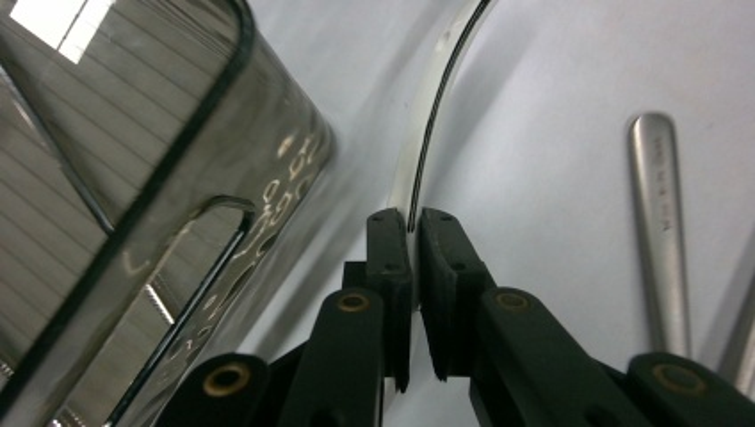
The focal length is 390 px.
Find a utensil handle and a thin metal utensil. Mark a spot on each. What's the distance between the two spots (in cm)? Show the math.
Utensil handle: pixel (661, 232), depth ~ 12.3 cm
Thin metal utensil: pixel (428, 114), depth ~ 13.3 cm
Offset across the image ~ 8.4 cm
Depth offset = 13.3 - 12.3 = 1.0 cm
Distance = sqrt(offset across the image**2 + depth offset**2) = sqrt(8.4**2 + 1.0**2) = 8.5 cm
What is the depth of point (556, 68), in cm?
13.1
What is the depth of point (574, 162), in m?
0.129
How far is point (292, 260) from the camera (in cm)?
13.8
